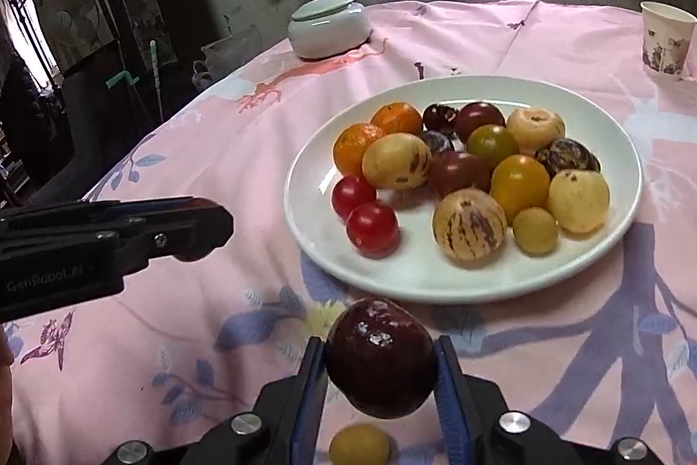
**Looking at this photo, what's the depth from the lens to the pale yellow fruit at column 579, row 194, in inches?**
It's about 8.1 inches away.

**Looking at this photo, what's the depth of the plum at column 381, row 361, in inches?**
It's about 4.1 inches away.

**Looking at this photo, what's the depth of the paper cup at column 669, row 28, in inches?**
It's about 11.8 inches away.

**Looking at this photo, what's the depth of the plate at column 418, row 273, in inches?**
It's about 9.3 inches away.

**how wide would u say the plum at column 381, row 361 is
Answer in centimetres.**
Close to 3.5 centimetres.

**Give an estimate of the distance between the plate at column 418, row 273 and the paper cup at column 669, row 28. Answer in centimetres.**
My estimate is 39.4 centimetres.

